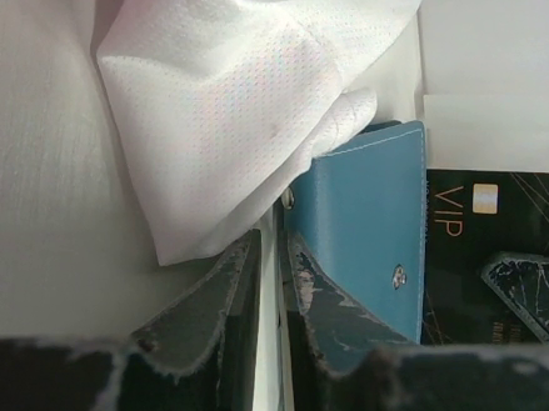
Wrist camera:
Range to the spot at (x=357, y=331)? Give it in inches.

3.2 in

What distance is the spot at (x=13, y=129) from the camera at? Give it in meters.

0.097 m

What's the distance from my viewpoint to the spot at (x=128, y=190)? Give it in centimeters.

11.9 cm

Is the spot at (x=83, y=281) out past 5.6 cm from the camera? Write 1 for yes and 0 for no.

1

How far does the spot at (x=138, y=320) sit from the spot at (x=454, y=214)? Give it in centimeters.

12.8 cm

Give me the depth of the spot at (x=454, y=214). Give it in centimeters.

20.3 cm

